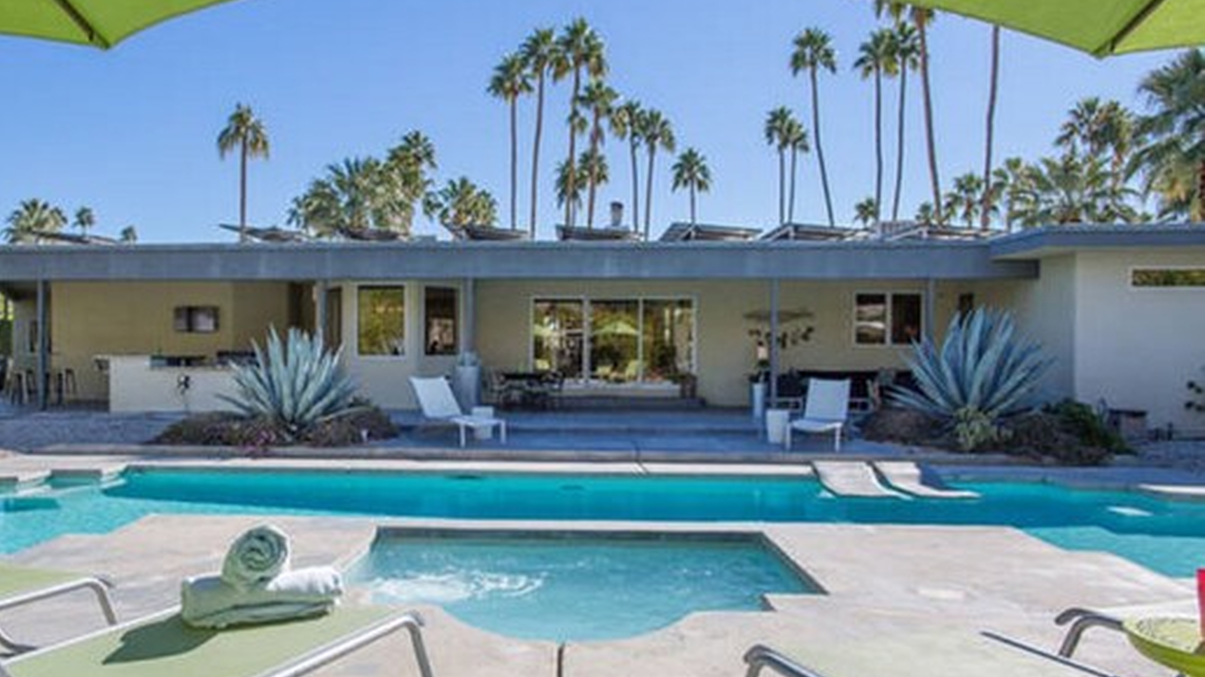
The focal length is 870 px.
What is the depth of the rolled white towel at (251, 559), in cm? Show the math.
Edges: (224, 556), (291, 555)
True size ≈ 21.8 cm
Apparent size = √((291 − 224)² + (556 − 555)²) = 67 px
Distance = focal length × true size / apparent size = 870 × 21.8 / 67 = 283.1 cm
